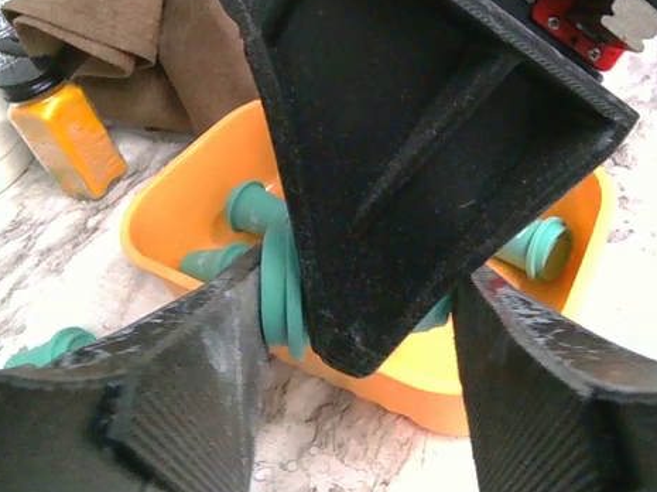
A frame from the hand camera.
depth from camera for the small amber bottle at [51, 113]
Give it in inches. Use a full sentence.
Looking through the camera, the small amber bottle at [51, 113] is about 15.1 in away.
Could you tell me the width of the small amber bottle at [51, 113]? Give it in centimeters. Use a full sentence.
From the image, the width of the small amber bottle at [51, 113] is estimated at 5.4 cm.
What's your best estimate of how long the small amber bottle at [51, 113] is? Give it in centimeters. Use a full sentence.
Judging from the image, the small amber bottle at [51, 113] is about 11.1 cm long.
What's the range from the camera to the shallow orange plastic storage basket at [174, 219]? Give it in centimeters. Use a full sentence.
From the viewpoint of this photo, the shallow orange plastic storage basket at [174, 219] is 33.7 cm away.
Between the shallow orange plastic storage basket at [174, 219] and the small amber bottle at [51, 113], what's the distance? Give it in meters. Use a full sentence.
distance from the shallow orange plastic storage basket at [174, 219] to the small amber bottle at [51, 113] is roughly 0.133 m
